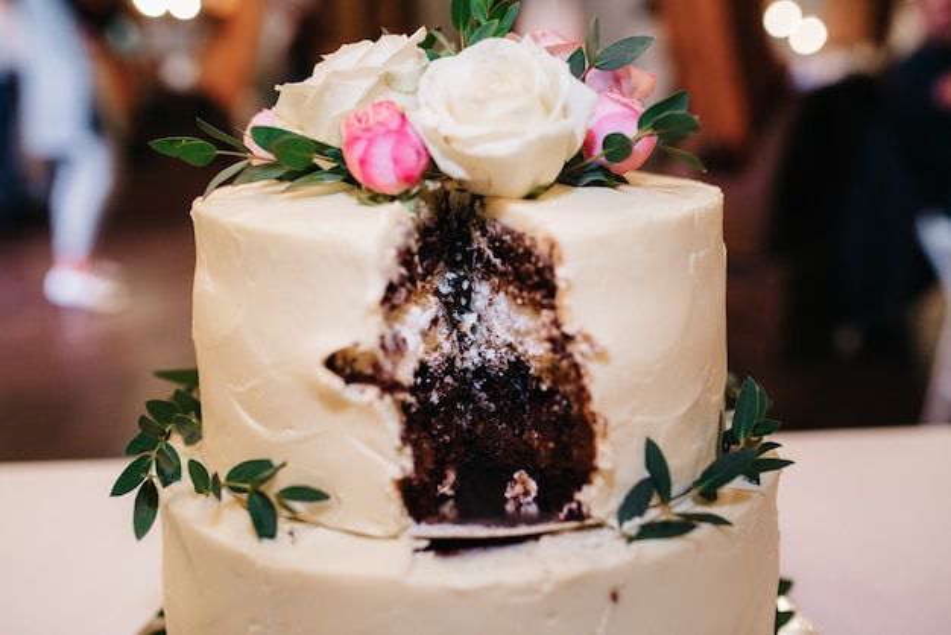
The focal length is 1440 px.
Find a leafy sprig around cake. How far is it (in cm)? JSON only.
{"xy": [204, 482], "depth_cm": 48.2}
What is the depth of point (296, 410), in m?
0.458
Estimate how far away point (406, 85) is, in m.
0.480
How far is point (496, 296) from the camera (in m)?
0.473
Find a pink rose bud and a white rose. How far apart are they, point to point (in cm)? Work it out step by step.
Pink rose bud: pixel (383, 149), depth ≈ 45.3 cm
White rose: pixel (502, 116), depth ≈ 44.0 cm
Difference across the image ≈ 3.8 cm
Depth difference = 45.3 − 44.0 = 1.3 cm
Distance = √(difference across the image² + depth difference²) = √(3.8² + 1.3²) = 4.0 cm
